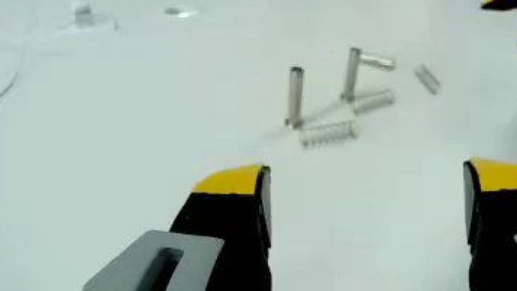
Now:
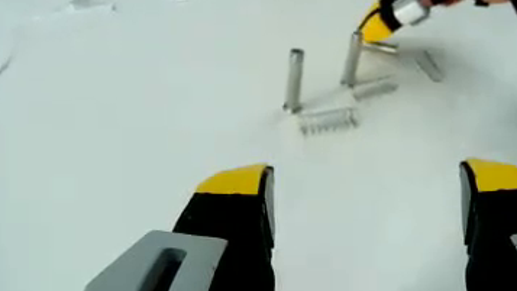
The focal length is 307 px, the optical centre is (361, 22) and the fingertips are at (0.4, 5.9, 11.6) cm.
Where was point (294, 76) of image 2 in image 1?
[295, 92]
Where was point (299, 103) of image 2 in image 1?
[299, 118]
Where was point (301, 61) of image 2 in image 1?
[301, 78]
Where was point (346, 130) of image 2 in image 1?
[345, 142]
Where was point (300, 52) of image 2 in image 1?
[300, 70]
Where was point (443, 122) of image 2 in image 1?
[442, 131]
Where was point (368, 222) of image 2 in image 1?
[368, 229]
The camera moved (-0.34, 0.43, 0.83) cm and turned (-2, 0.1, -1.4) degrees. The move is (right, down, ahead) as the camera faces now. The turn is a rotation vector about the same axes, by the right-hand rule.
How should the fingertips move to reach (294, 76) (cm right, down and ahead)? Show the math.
In image 1: (295, 92)
Lens distortion: small
Without the rotation = (295, 92) rotated by (2, -0.1, 1.4) degrees = (293, 79)
Disparity in y = 79 − 76 = 3 px, too small to triangulate
Depth ≈ 23.6 cm
Right of the camera ≈ -5.3 cm
Down from the camera ≈ 4.2 cm
From the fingertips = (right, down, depth) − fingertips = (-5.3, 4.2, 23.6) − (0.4, 5.9, 11.6) = (-5.7, -1.7, 12.0) cm
Between the fingers? no
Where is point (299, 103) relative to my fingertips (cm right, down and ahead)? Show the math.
In image 1: (299, 118)
Lens distortion: small
Without the rotation = (299, 118) rotated by (2, -0.1, 1.4) degrees = (297, 105)
Disparity in x = 297 − 299 = -2 px, too small to triangulate
Depth ≈ 25.3 cm
Right of the camera ≈ -5.4 cm
Down from the camera ≈ 6.9 cm
From the fingertips = (right, down, depth) − fingertips = (-5.4, 6.9, 25.3) − (0.4, 5.9, 11.6) = (-5.8, 1.0, 13.7) cm
Between the fingers? no
